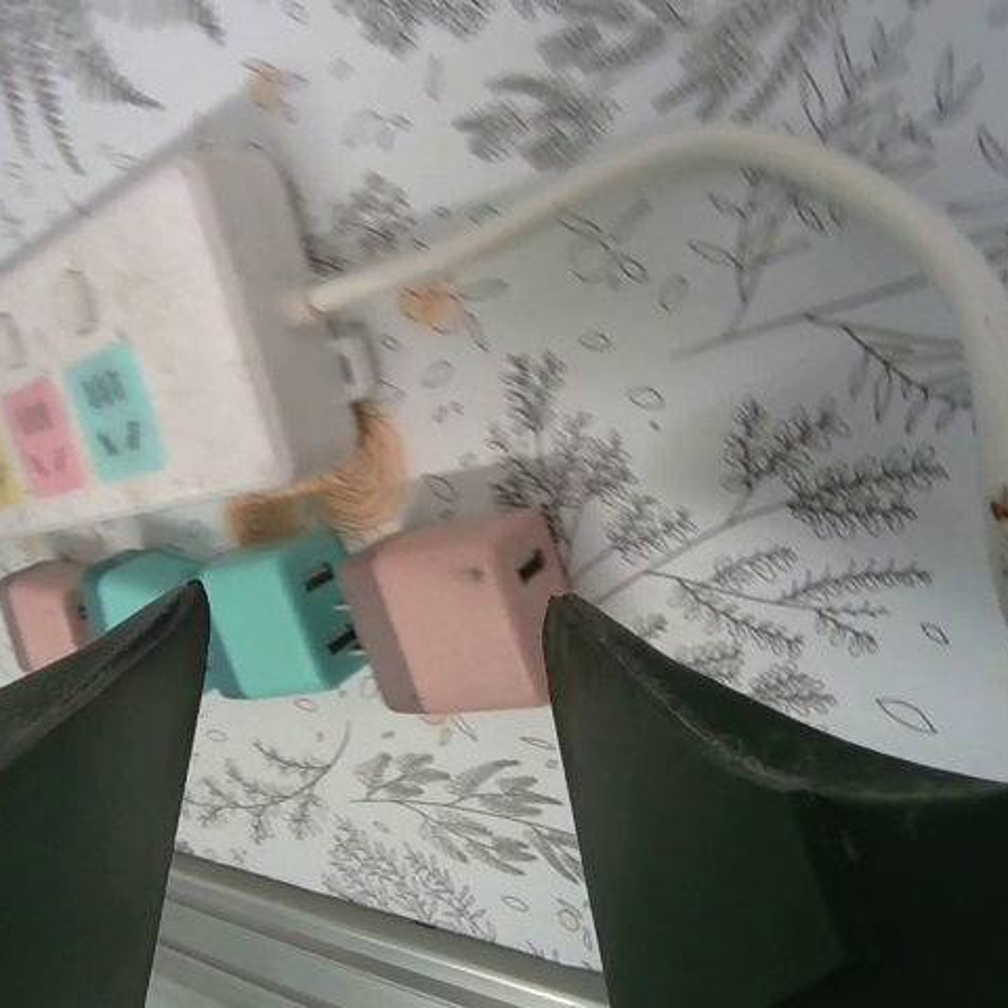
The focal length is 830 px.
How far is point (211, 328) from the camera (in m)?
0.19
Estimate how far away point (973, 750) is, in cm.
14.7
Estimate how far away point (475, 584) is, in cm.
17.2
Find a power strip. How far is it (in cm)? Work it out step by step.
Location: (124, 372)
Opposite edges: (29, 250), (144, 511)
Span in pixels = sqrt((144 - 29)^2 + (511 - 250)^2) = 285 px
True span ≈ 7.9 cm
Distance = focal length * true span / span in pixels = 830 * 7.9 / 285 = 23.0 cm
